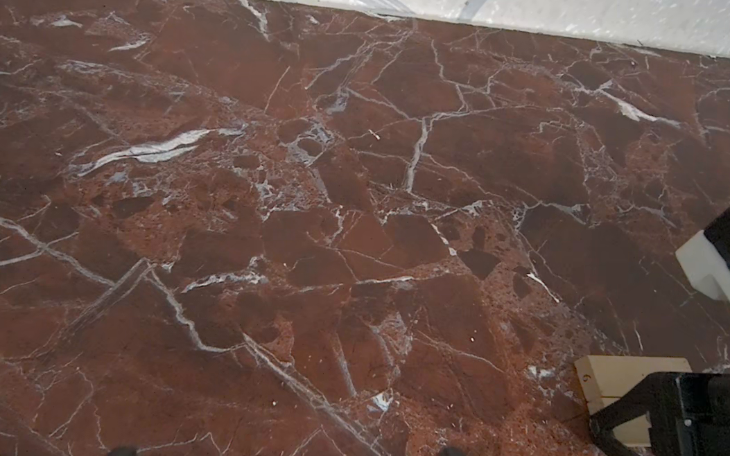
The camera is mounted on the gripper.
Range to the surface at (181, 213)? 31.1 cm
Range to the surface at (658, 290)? 40.2 cm
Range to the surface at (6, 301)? 24.9 cm
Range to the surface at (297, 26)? 44.0 cm
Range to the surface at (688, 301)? 40.5 cm
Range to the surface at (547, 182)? 42.8 cm
